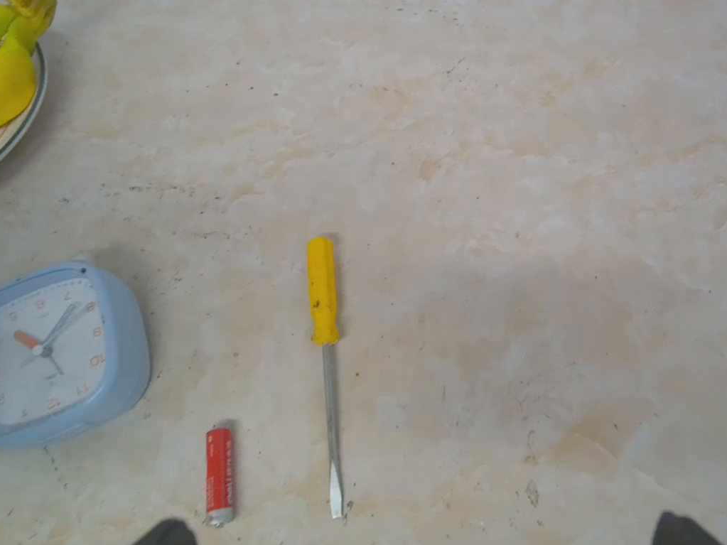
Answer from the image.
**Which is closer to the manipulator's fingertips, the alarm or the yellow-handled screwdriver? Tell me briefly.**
The yellow-handled screwdriver.

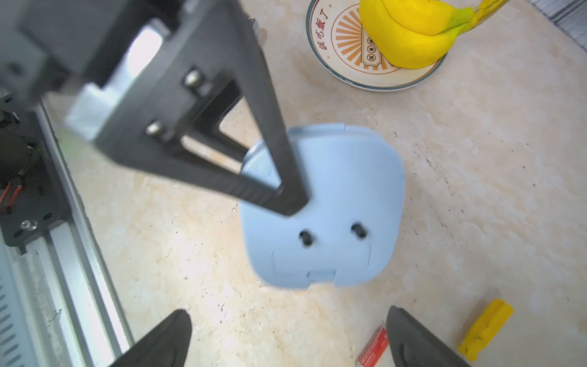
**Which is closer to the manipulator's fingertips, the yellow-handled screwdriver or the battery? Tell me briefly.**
The battery.

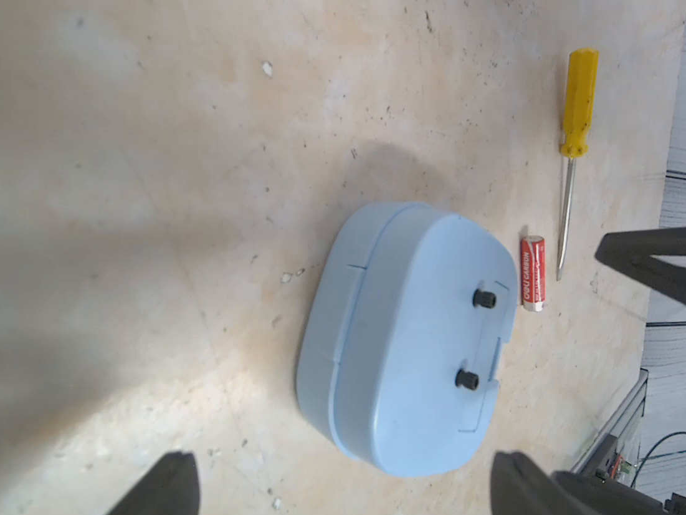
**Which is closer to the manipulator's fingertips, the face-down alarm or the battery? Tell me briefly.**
The face-down alarm.

